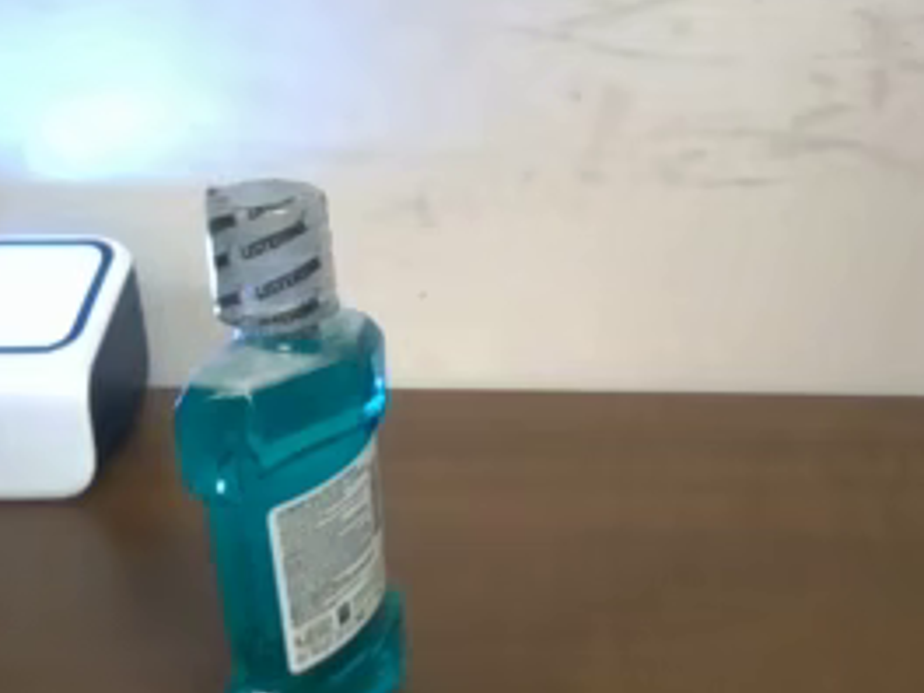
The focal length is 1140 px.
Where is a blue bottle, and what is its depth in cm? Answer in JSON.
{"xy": [281, 404], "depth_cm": 30.1}
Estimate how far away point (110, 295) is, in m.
0.538
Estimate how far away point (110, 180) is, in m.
0.585
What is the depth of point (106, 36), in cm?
55.0
